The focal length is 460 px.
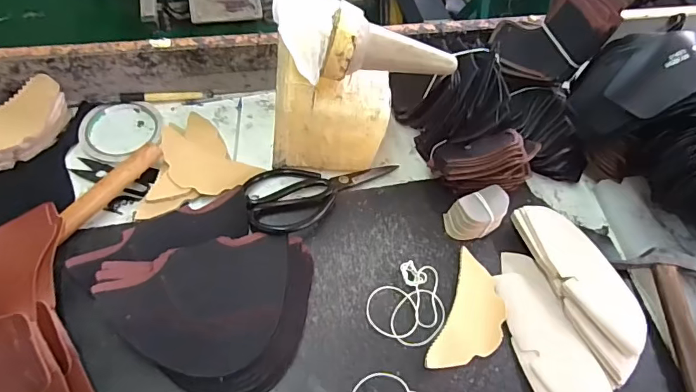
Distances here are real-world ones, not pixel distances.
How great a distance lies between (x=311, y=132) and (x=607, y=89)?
331 mm

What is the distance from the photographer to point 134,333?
1.379 feet

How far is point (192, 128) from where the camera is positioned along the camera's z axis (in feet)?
1.858

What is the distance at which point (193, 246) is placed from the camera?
0.465m

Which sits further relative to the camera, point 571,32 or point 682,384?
point 571,32

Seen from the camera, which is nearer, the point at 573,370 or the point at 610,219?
the point at 573,370

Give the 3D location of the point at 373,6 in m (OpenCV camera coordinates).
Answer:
(0.093, -0.703, 1.700)

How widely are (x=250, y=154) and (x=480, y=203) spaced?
278mm

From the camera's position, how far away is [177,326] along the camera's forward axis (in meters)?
0.429

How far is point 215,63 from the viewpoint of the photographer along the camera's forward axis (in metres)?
0.553

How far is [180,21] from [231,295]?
4.450ft

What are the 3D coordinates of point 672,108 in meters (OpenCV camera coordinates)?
(0.329, -0.088, 0.465)

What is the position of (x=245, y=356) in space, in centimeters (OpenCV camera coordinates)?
(-9.4, 14.8, 42.4)

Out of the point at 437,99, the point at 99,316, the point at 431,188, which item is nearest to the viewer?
the point at 99,316

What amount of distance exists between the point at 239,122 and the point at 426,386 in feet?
1.234

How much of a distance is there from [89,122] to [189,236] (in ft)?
0.711

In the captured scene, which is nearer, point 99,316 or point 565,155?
point 99,316

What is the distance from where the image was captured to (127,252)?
1.549ft

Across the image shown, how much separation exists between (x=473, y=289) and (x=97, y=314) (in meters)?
0.371

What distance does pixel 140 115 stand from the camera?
571mm

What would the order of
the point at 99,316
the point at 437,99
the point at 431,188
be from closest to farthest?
the point at 99,316 < the point at 437,99 < the point at 431,188

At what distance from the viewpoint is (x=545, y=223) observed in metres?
0.503

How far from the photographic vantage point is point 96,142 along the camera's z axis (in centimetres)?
54.9
